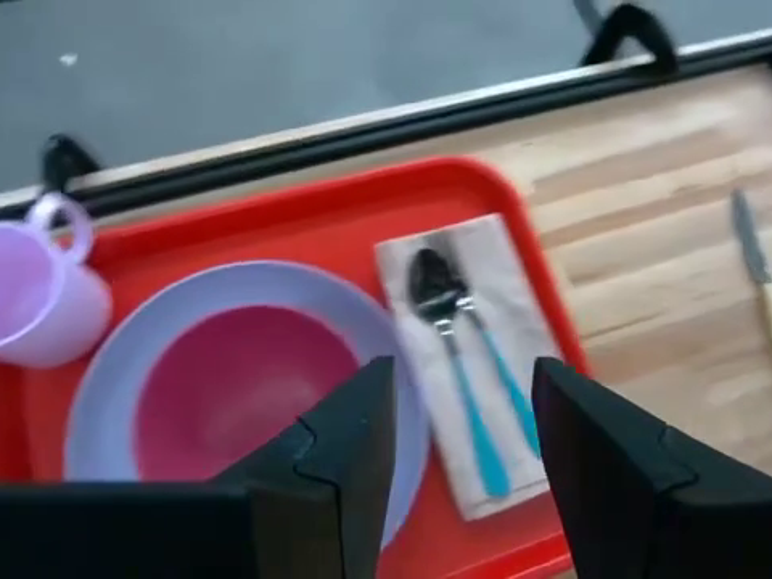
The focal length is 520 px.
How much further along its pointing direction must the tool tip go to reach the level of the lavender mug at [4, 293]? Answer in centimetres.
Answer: Approximately 26.8 centimetres.
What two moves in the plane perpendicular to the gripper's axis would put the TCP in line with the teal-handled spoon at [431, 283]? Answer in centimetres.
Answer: You'd move 0.5 centimetres left and 8.8 centimetres down.
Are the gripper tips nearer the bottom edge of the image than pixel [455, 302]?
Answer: Yep.
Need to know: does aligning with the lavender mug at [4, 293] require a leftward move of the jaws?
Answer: Yep.
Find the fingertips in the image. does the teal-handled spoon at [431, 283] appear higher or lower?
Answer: In the image, the teal-handled spoon at [431, 283] appears higher than the fingertips.
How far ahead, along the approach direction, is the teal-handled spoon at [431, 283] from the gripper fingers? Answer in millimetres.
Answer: 324 millimetres along the approach axis.
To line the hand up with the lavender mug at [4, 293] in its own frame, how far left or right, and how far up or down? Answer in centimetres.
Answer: You'd move 32.9 centimetres left and 7.7 centimetres down.
